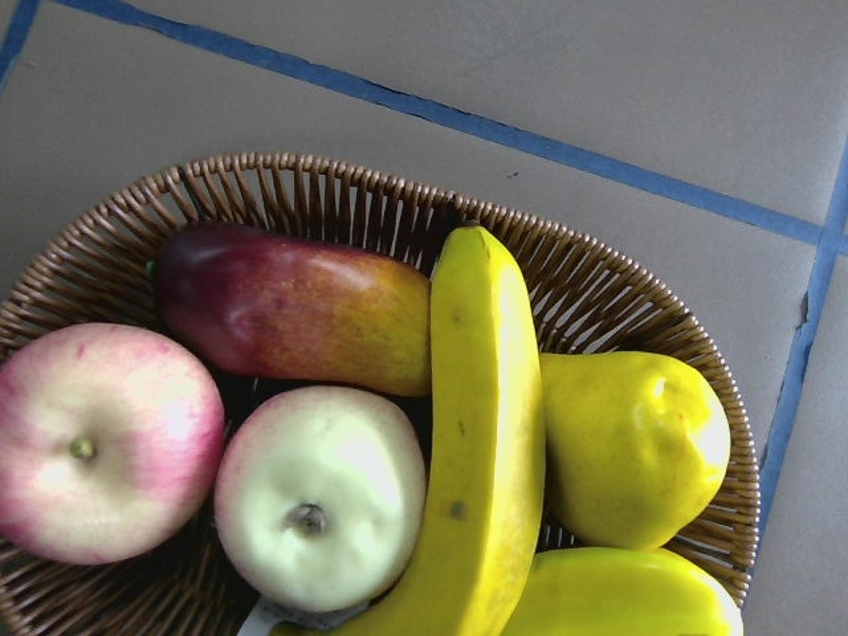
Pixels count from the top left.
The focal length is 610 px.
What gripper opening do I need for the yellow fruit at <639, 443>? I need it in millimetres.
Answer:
61 mm
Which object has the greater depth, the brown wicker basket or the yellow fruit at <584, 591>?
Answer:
The brown wicker basket
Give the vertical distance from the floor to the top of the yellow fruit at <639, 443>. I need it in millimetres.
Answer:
86 mm
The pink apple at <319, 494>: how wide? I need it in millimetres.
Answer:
69 mm
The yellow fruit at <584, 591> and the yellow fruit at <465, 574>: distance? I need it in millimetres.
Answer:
48 mm
